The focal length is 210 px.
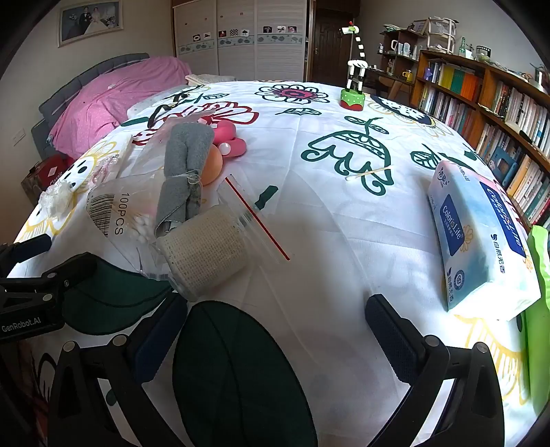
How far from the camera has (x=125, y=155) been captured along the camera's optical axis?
0.720 ft

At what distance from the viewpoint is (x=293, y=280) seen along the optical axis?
119 mm

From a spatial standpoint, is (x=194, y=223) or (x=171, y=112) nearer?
(x=194, y=223)

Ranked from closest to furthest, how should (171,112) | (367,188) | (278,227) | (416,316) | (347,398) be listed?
(347,398)
(416,316)
(278,227)
(367,188)
(171,112)

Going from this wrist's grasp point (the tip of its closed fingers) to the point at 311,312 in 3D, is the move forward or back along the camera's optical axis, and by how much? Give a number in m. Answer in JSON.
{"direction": "back", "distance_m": 0.023}

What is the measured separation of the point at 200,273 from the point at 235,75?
381.4cm

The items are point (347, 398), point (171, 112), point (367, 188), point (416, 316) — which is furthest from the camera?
point (171, 112)

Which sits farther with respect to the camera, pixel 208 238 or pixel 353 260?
pixel 353 260

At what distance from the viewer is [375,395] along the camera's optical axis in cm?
7.5

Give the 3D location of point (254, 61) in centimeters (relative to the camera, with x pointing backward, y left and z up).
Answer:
(-257.6, 34.2, 275.9)

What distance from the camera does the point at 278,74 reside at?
106.58 inches

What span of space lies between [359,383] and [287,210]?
0.12m

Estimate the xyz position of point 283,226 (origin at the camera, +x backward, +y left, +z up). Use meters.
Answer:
(-0.143, -0.005, 0.004)

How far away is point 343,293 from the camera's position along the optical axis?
11.3 cm

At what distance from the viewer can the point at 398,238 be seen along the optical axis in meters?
0.14

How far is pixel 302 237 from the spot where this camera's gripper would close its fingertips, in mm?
38

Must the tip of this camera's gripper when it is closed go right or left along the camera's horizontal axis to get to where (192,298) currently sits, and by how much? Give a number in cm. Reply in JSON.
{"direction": "left", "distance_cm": 4.8}

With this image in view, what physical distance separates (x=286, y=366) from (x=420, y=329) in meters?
0.08

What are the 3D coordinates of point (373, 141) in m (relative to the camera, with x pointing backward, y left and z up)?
(-0.230, -0.125, 0.116)

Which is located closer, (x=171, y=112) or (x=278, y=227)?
(x=278, y=227)

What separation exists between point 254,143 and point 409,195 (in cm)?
16.7

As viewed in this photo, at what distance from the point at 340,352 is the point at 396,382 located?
0.128 feet

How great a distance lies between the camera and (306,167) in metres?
0.18

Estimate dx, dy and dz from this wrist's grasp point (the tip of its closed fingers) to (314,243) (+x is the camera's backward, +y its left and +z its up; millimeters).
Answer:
(-5, -24, 30)

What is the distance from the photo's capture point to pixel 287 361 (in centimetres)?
9.0

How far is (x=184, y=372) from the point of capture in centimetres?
8.4

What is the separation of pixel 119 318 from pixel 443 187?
255 mm
